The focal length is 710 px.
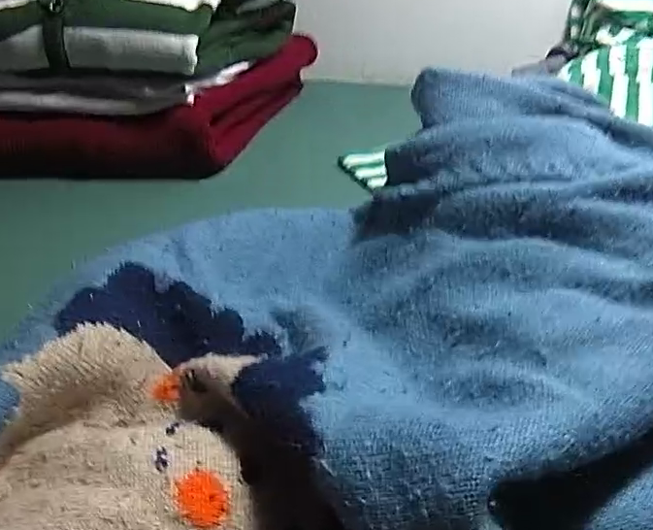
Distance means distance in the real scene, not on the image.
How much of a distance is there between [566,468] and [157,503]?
0.365ft

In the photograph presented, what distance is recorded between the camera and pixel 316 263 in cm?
32.5

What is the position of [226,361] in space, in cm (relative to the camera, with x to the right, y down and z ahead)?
(-3.2, 3.0, 22.4)

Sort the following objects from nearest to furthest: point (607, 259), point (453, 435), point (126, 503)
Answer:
point (453, 435)
point (126, 503)
point (607, 259)

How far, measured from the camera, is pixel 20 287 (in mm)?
377

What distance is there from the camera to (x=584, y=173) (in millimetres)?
252

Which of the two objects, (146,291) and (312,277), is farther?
(312,277)

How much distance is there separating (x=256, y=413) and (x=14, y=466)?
81 mm

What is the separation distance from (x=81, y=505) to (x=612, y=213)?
192mm

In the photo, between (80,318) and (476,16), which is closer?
(80,318)

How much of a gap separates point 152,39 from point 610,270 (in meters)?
0.339

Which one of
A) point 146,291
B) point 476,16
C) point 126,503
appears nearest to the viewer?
point 126,503

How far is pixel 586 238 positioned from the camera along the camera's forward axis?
232 mm

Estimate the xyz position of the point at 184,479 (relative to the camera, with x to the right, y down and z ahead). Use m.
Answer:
(-0.041, 0.060, 0.197)

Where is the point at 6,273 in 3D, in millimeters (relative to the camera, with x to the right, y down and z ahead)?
(-188, -1, 394)

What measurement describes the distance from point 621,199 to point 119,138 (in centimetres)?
35.0

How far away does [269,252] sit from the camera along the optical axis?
0.325 m

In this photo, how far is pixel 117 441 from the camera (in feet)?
0.683

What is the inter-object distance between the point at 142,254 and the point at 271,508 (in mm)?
126

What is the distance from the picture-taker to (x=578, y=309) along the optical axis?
202 millimetres

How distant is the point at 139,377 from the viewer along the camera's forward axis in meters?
0.239

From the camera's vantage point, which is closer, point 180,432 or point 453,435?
point 453,435

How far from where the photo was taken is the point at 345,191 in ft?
1.479
